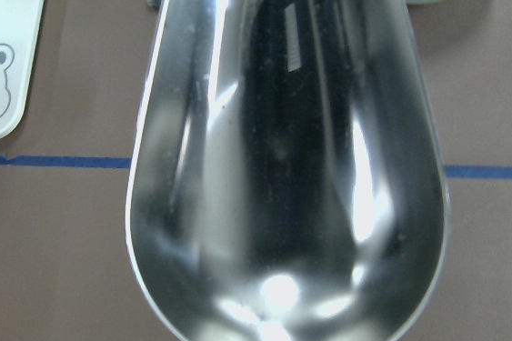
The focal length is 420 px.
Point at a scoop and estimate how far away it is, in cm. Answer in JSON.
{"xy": [286, 204], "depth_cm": 11.1}
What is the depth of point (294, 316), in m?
0.104
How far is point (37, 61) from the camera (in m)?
0.397
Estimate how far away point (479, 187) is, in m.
0.319
